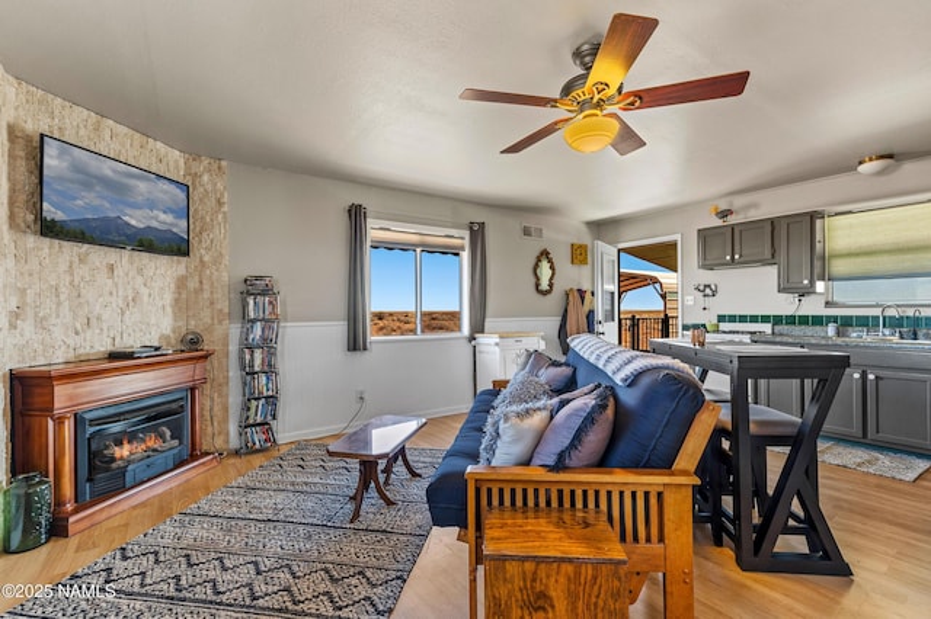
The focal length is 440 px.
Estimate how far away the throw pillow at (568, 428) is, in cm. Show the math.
Opposite edges: (600, 384), (556, 470)
Physical size ~ 33.6 cm
Apparent size = sqrt((600 - 556)**2 + (470 - 384)**2) = 97 px
Distance from the camera = focal length * physical size / apparent size = 440 * 33.6 / 97 = 152.4 cm
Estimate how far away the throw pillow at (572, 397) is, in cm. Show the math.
Opposite edges: (552, 412), (599, 383)
Physical size ~ 23.3 cm
Apparent size = sqrt((599 - 552)**2 + (412 - 383)**2) = 55 px
Distance from the camera = focal length * physical size / apparent size = 440 * 23.3 / 55 = 186.4 cm
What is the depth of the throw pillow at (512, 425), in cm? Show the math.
Opposite edges: (535, 376), (500, 466)
Physical size ~ 36.0 cm
Apparent size = sqrt((535 - 500)**2 + (466 - 376)**2) = 97 px
Distance from the camera = focal length * physical size / apparent size = 440 * 36.0 / 97 = 163.3 cm
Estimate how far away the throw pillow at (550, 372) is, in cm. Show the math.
Opposite edges: (523, 359), (573, 384)
Physical size ~ 35.8 cm
Apparent size = sqrt((573 - 523)**2 + (384 - 359)**2) = 56 px
Distance from the camera = focal length * physical size / apparent size = 440 * 35.8 / 56 = 281.3 cm
